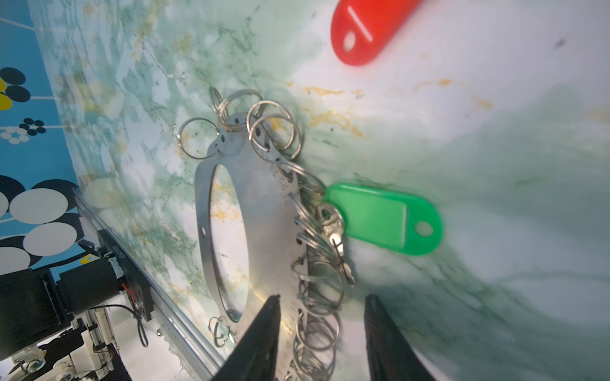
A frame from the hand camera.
<question>side-to-side offset of the green-tagged key seen at (392, 220) from fingertips
I need it in metres. A rough figure will do.</question>
<answer>right 0.03 metres</answer>
<question>Does the red-tagged key seen at (367, 21) appear on the right-hand side relative to the gripper?</question>
<answer>yes</answer>
<question>Depth of the red-tagged key seen at (367, 21) from the viewer (metres)? A rough figure will do.</question>
<answer>0.07 metres</answer>
<question>Is it an upward or downward move in the gripper's image to point at the green-tagged key seen at (392, 220)?</question>
<answer>up</answer>
